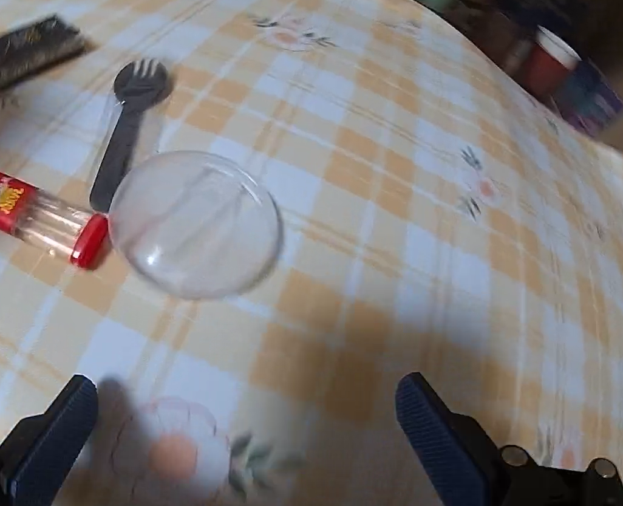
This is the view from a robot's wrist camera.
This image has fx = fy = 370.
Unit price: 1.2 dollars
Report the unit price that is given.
1.2 dollars
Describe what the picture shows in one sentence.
A gripper's two dark fingers are held over a table with a yellow and white checked floral cloth, on which lie a clear round plastic lid, a black fork, a clear container with a red cap and a dark packet.
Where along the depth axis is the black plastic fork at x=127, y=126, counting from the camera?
Approximately 15.8 centimetres
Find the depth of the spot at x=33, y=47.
Approximately 14.7 centimetres
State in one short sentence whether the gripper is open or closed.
The gripper is open.
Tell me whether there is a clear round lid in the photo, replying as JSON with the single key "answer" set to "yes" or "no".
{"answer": "yes"}
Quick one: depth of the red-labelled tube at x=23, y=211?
Approximately 11.4 centimetres
